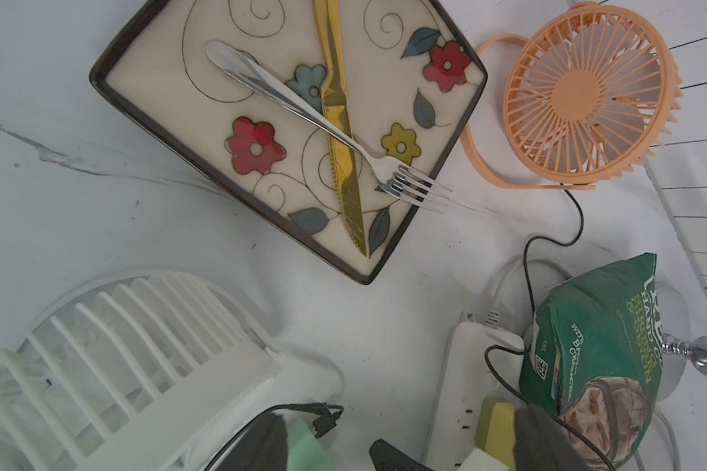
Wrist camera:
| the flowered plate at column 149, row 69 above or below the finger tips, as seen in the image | above |
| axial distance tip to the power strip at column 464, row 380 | 17 centimetres |
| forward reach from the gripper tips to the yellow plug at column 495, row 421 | 15 centimetres |
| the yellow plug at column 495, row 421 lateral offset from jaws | 10 centimetres to the right |
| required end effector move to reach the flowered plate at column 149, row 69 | 13 centimetres to the left, then 5 centimetres up, then 17 centimetres forward |
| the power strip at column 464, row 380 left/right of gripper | right |
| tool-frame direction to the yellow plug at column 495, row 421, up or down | down |
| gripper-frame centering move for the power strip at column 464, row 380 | 8 centimetres to the right, then 19 centimetres down |
